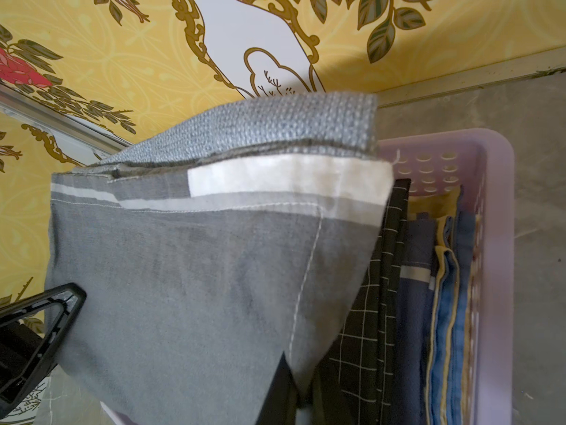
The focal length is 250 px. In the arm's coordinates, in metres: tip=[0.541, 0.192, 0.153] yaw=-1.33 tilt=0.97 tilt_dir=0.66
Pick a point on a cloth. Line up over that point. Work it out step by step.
Cloth: at (188, 285)
Spot straight below the gripper: (365, 350)
Gap right in the image ≈ -0.065 m
Gap up in the image ≈ 0.030 m
Image right, in the arm's axes = (cos(yaw), sin(yaw)) = (cos(-1.33), sin(-1.33)) = (0.238, -0.971)
Image up, in the arm's axes = (-sin(yaw), cos(yaw)) = (0.971, 0.238)
Move = gap right * image right + gap up * image up = -0.065 * (0.238, -0.971) + 0.030 * (0.971, 0.238) = (0.014, 0.070) m
Target = tip + move = (0.541, 0.192) + (0.014, 0.070) = (0.555, 0.262) m
Length of the move = sqrt(0.014^2 + 0.070^2) = 0.071 m
Already lined up (within 0.02 m)? 0.071 >= 0.02, so no
